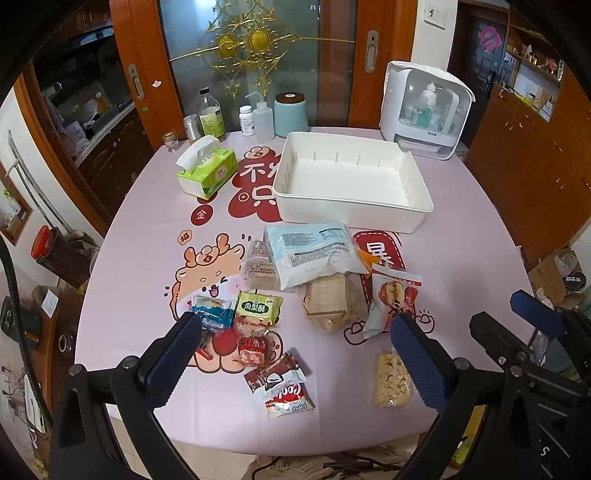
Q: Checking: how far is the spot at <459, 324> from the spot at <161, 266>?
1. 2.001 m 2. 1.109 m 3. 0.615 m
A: 3
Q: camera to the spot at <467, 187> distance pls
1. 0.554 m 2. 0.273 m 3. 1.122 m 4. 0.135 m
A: 1
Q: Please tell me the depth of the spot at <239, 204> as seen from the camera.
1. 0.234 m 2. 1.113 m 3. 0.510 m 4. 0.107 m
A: 3
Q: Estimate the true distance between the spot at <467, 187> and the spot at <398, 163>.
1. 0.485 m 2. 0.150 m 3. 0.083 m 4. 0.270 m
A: 4
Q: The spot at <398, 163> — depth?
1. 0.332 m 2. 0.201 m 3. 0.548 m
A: 3
